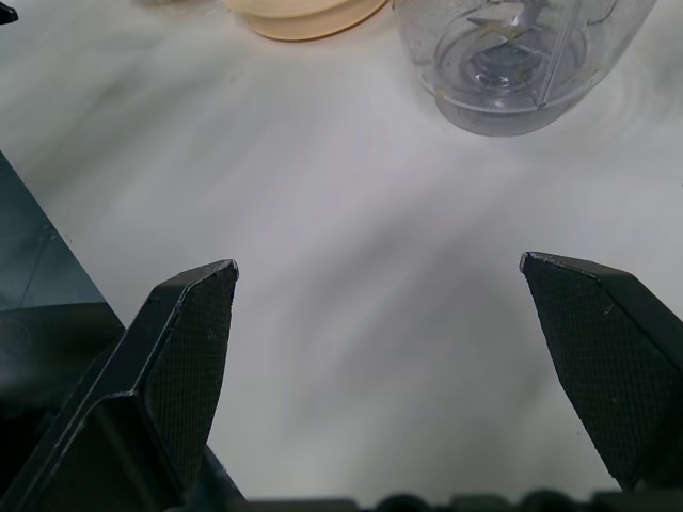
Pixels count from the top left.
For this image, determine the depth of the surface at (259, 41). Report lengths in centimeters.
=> 29.5 centimeters
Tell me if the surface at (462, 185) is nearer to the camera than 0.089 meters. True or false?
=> false
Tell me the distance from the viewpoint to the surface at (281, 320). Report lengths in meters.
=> 0.187 meters
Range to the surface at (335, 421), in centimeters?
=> 16.2 centimeters
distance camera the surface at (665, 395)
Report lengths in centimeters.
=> 5.9 centimeters
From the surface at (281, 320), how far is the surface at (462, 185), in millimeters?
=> 106 millimeters
